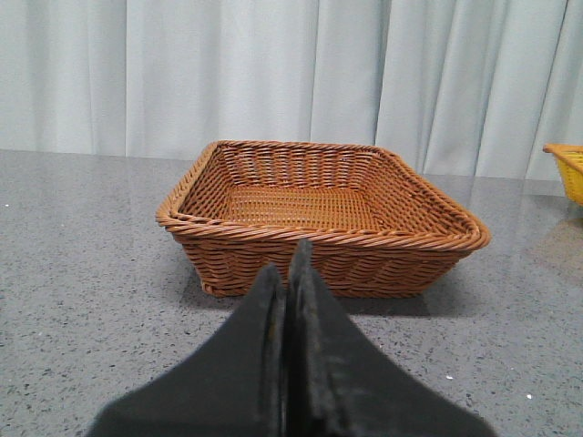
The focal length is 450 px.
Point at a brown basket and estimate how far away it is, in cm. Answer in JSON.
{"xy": [323, 238], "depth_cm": 29.8}
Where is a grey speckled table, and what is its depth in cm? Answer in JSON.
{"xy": [82, 300], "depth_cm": 32.6}
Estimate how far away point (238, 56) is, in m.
0.740
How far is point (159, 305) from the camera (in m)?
0.326
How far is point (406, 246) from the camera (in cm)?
29.9
